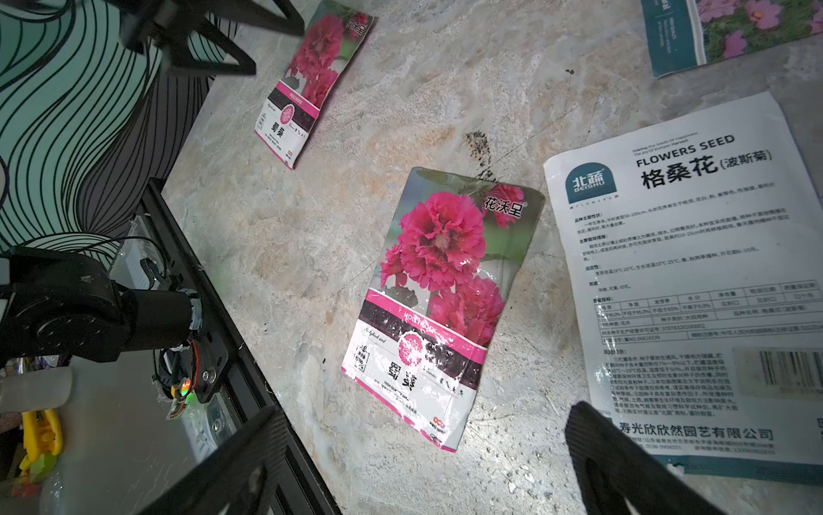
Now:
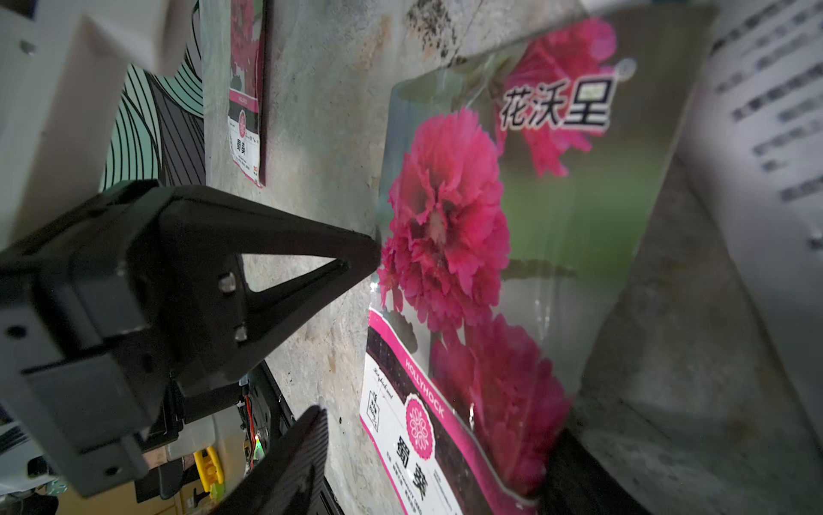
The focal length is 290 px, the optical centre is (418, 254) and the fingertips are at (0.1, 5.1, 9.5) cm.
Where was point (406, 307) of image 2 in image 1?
[410, 282]
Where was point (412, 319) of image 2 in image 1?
[415, 288]
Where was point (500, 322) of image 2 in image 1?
[477, 279]
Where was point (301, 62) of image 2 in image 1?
[374, 109]
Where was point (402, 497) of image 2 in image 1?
[389, 401]
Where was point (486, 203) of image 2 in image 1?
[475, 233]
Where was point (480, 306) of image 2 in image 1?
[466, 274]
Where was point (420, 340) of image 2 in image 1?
[421, 297]
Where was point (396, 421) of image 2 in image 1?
[388, 354]
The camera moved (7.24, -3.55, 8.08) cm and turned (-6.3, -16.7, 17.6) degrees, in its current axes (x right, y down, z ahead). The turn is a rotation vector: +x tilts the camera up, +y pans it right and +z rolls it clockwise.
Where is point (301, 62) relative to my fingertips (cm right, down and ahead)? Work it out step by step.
Same point in image 1: (374, 109)
Lens distortion: small
Corrected for the turn = (374, 109) rotated by (6.3, 16.7, -17.6) degrees = (409, 79)
Parallax in x = 409 − 301 = 108 px
Pixels from centre = 409 − 418 = -9 px
Depth = (focal length × move right − pixels from centre × move ahead) ÷ parallax = (290 × 7.24 − (-9) × 8.08) ÷ 108 = (2099.6 − (-72.72)) ÷ 108 = 2172.32 ÷ 108 = 20.1 cm
Right of the camera ≈ -8.2 cm
Down from the camera ≈ -12.5 cm
From the fingertips = (right, down, depth) − fingertips = (-8.2, -12.5, 20.1) − (0.1, 5.1, 9.5) = (-8.3, -17.6, 10.6) cm
Between the fingers? no
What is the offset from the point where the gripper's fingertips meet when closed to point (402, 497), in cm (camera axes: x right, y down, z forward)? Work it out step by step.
Same point in image 1: (389, 401)
Lens distortion: small
Corrected for the turn = (389, 401) rotated by (6.3, 16.7, -17.6) degrees = (513, 356)
Parallax in y = 356 − 497 = -141 px
Pixels from centre = 356 − 254 = 102 px
Depth = (focal length × move down − pixels from centre × move ahead) ÷ parallax = (290 × (-3.55) − 102 × 8.08) ÷ (-141) = (-1029.5 − 824.16) ÷ (-141) = -1853.66 ÷ (-141) = 13.1 cm
Right of the camera ≈ -0.8 cm
Down from the camera ≈ 10.3 cm
From the fingertips = (right, down, depth) − fingertips = (-0.8, 10.3, 13.1) − (0.1, 5.1, 9.5) = (-0.9, 5.2, 3.6) cm
Between the fingers? no
